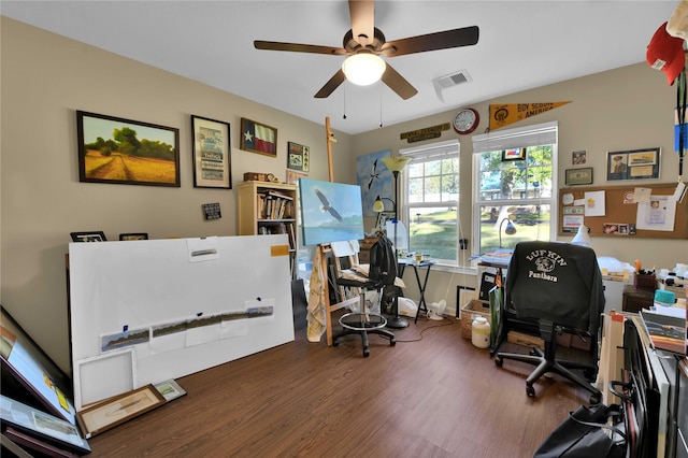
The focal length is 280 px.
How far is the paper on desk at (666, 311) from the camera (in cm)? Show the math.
Endpoints: (643, 310), (685, 317)
True size ≈ 19.4 cm
Size in pixels = √((685 − 643)² + (317 − 310)²) = 43 px
Depth = focal length × true size ÷ size in pixels = 280 × 19.4 ÷ 43 = 126.3 cm
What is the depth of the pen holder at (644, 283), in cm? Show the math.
Endpoints: (633, 282), (657, 282)
True size ≈ 17.4 cm
Size in pixels = 657 − 633 = 24 px
Depth = focal length × true size ÷ size in pixels = 280 × 17.4 ÷ 24 = 203.0 cm
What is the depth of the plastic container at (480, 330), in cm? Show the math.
Endpoints: (481, 316), (480, 349)
True size ≈ 29.2 cm
Size in pixels = √((481 − 480)² + (349 − 316)²) = 33 px
Depth = focal length × true size ÷ size in pixels = 280 × 29.2 ÷ 33 = 247.8 cm
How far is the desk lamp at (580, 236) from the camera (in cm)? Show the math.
Endpoints: (581, 224), (581, 245)
True size ≈ 17.8 cm
Size in pixels = 245 − 224 = 21 px
Depth = focal length × true size ÷ size in pixels = 280 × 17.8 ÷ 21 = 237.3 cm
